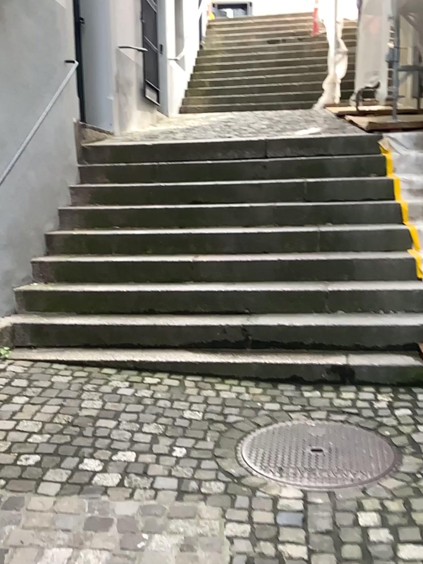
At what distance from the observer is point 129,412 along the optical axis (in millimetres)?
3634

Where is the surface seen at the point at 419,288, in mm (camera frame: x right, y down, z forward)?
(1329, 44, 4712)

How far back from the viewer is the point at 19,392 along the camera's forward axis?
3782 mm

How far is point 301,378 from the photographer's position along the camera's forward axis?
4139 mm

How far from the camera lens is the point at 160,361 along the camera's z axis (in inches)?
167

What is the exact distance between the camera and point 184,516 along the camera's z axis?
2724 mm

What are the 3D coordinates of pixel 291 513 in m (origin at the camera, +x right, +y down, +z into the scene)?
(0.31, 0.88, 2.75)

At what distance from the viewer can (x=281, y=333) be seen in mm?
4476

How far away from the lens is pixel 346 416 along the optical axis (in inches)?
145

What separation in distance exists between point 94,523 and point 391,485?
47.1 inches

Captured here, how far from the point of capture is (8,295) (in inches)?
196

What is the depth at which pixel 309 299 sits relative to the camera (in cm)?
476

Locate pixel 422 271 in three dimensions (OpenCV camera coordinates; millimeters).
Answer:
(1391, -68, 4856)
